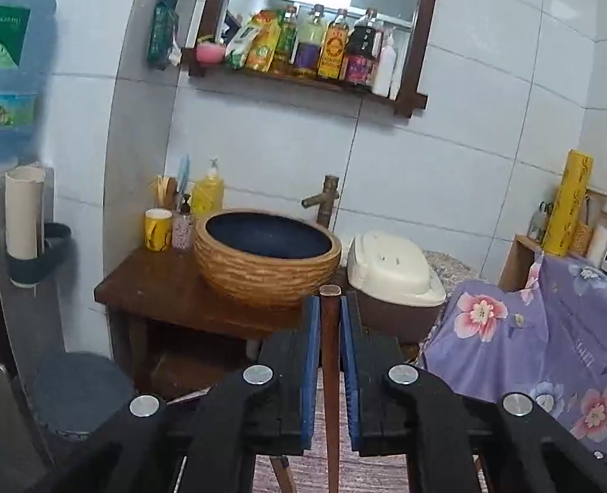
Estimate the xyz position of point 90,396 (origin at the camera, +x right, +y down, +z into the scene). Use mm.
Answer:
(-542, 391, 763)

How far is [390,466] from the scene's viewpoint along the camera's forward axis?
481 mm

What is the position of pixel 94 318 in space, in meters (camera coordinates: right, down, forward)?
(-0.574, 0.210, 0.881)

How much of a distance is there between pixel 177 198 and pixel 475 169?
994 millimetres

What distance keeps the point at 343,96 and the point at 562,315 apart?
3.164 ft

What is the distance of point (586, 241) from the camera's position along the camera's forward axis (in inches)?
37.35

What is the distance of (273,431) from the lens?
68 millimetres

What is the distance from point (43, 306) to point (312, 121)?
95.7 centimetres

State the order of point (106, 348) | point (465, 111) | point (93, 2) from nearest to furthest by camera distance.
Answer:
point (93, 2), point (106, 348), point (465, 111)

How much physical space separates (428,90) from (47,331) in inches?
53.25

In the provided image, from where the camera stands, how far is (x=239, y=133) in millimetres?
1106

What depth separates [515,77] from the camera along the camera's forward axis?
1.020 m

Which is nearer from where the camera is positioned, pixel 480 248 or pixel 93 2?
pixel 93 2

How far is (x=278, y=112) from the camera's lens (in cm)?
108.3

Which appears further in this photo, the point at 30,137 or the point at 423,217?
the point at 423,217

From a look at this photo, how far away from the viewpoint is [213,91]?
1058mm

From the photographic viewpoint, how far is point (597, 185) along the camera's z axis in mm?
990
